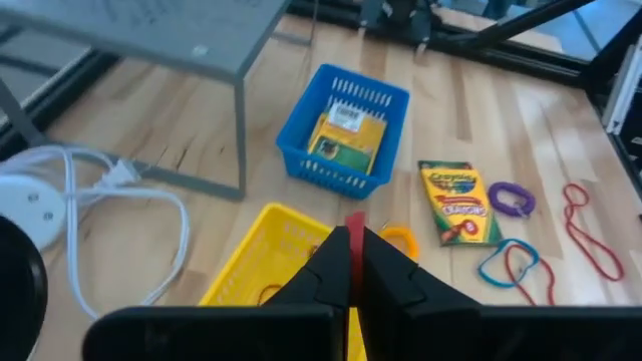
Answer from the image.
Query: How much is the distance from point <590, 162> to point <535, 18>? [cm] Digits only.
Result: 24.0
Query: Is point <535, 18> nearer the camera than point <134, 196> is?
Result: no
Query: Point <528, 246> or point <590, 162>: which one is nearer the camera?
Result: point <528, 246>
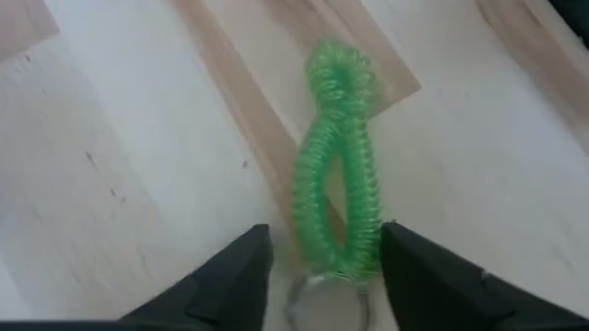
Query: How much is the distance from point <76, 218> to point <554, 164>? [cm] Digits only.
Result: 14.1
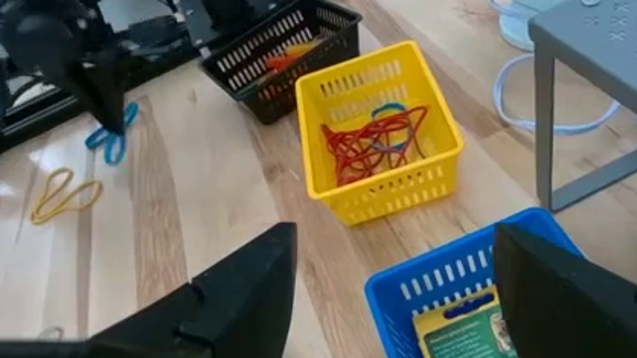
Query: How much is the distance from point <494, 9> to point <547, 180>? [cm] Digits only.
Result: 28.6
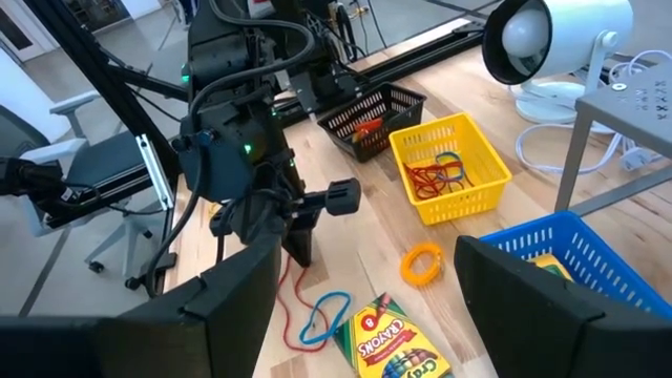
Query: How much is the distance from point <476, 355> to point <452, 43>? [cm] Digits only.
Result: 66.7
